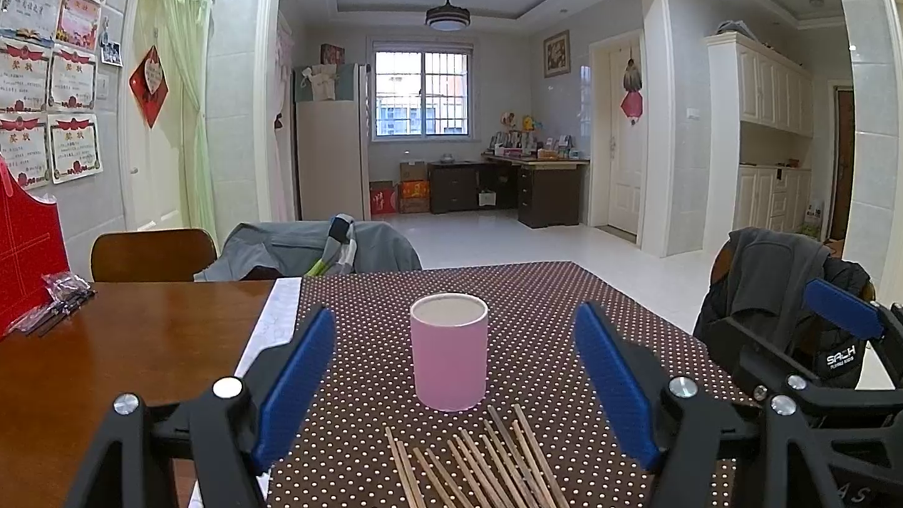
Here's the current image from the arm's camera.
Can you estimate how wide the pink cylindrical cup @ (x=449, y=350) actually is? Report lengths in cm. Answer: Something like 7.4cm.
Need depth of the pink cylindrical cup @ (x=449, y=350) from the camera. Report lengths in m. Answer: I'd estimate 0.345m.
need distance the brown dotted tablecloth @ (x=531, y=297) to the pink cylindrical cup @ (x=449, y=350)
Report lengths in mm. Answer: That's roughly 327mm.
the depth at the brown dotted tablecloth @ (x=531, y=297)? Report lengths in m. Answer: 0.640m, roughly.
